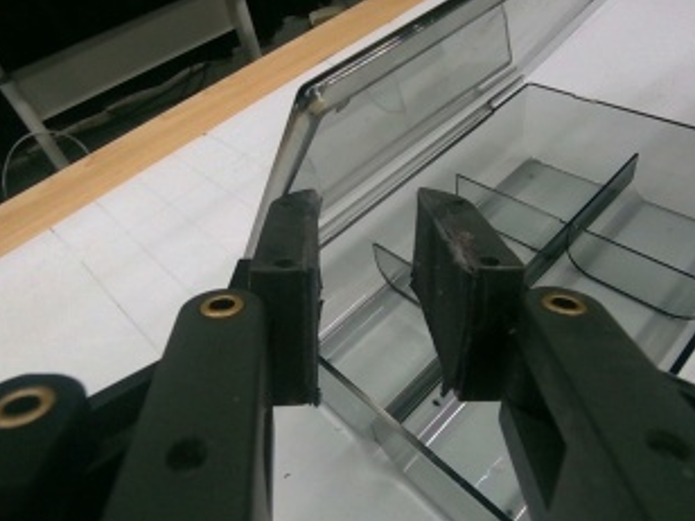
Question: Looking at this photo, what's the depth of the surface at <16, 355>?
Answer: It's about 237 millimeters away.

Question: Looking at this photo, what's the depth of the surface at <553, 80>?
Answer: It's about 339 millimeters away.

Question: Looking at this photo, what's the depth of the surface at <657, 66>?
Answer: It's about 330 millimeters away.

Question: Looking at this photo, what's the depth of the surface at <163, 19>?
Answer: It's about 1531 millimeters away.

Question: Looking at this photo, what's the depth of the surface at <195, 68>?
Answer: It's about 1943 millimeters away.

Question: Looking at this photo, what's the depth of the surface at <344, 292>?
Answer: It's about 234 millimeters away.

